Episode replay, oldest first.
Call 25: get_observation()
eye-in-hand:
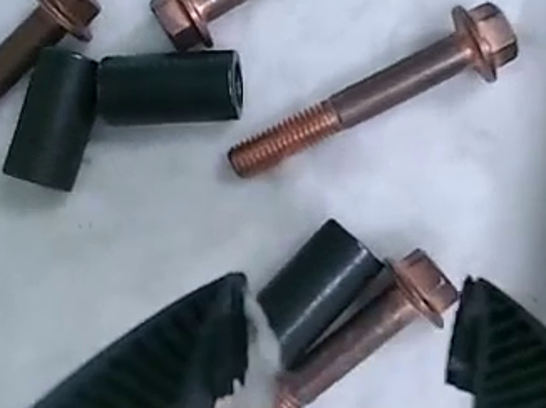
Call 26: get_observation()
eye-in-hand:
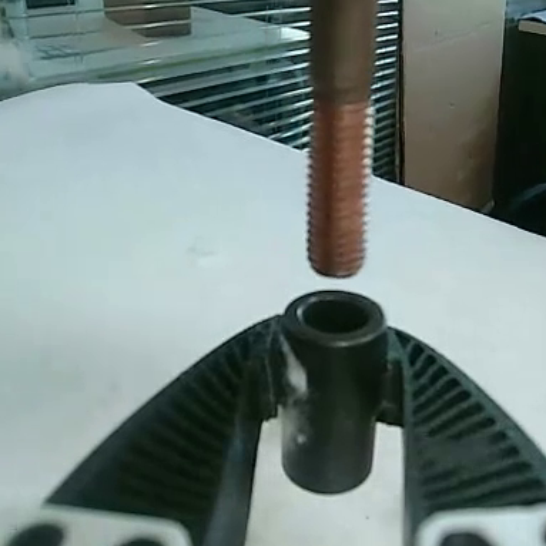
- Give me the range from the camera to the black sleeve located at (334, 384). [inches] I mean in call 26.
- 4.7 inches.
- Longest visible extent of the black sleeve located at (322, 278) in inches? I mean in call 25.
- 1.1 inches.
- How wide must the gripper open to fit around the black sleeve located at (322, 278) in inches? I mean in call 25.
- 0.7 inches.
